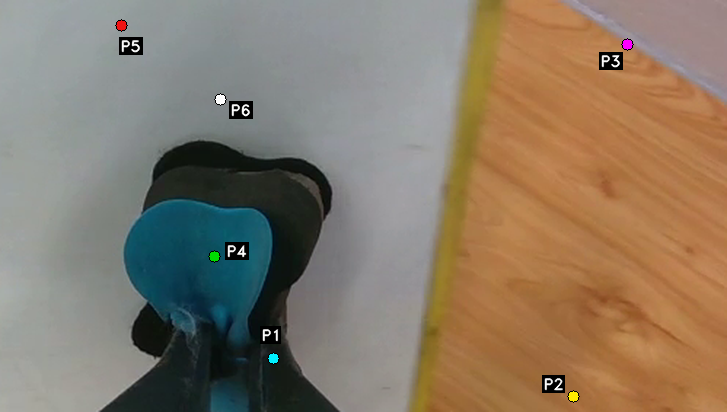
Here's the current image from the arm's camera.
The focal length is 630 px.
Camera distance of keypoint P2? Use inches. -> ~13 in
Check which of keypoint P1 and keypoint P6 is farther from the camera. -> Keypoint P6
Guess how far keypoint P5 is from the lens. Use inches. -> ~5 in
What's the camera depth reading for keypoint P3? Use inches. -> ~15 in
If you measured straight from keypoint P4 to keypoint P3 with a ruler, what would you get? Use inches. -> ~14 in
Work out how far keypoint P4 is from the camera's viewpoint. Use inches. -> ~4 in
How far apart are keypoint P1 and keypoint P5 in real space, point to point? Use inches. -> ~3 in
